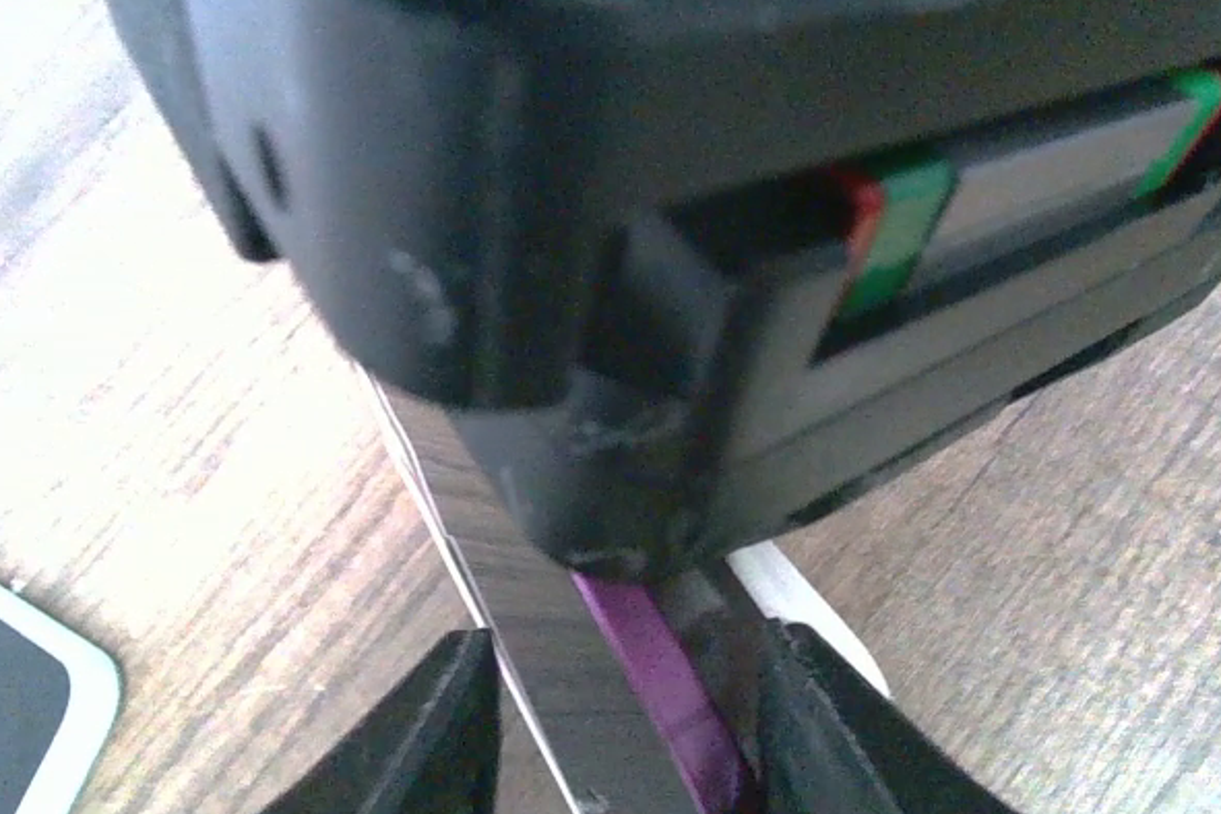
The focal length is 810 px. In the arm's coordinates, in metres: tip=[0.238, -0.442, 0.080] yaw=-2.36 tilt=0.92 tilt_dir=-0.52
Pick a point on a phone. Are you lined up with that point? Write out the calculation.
Phone: at (34, 684)
Going straight down, the gripper lands at: (629, 676)
Gap right in the picture ≈ -0.176 m
Gap up in the picture ≈ 0.009 m
Picture right, in the arm's axes = (cos(yaw), sin(yaw)) = (cos(-2.36), sin(-2.36)) = (-0.710, -0.704)
Picture up, in the arm's axes = (-sin(yaw), cos(yaw)) = (0.704, -0.710)
Move = gap right * picture right + gap up * picture up = -0.176 * (-0.710, -0.704) + 0.009 * (0.704, -0.710) = (0.131, 0.118) m
New position = tip + move = (0.238, -0.442) + (0.131, 0.118) = (0.369, -0.324) m
Length of the move = sqrt(0.131^2 + 0.118^2) = 0.176 m
Lined up (within 0.02 m)? 0.176 >= 0.02, so no
